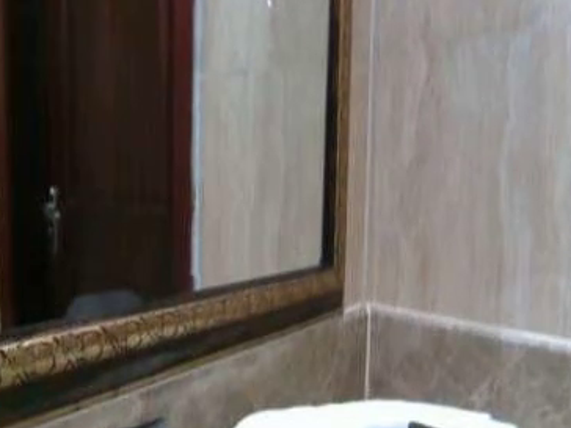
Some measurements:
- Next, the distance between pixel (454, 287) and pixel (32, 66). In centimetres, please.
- 122.0 cm
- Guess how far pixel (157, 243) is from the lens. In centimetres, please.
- 116.0 cm
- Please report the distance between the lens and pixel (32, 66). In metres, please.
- 1.401 m
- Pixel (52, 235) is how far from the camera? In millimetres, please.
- 1409 mm
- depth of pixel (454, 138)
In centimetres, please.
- 70.4 cm
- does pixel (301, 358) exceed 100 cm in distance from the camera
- no
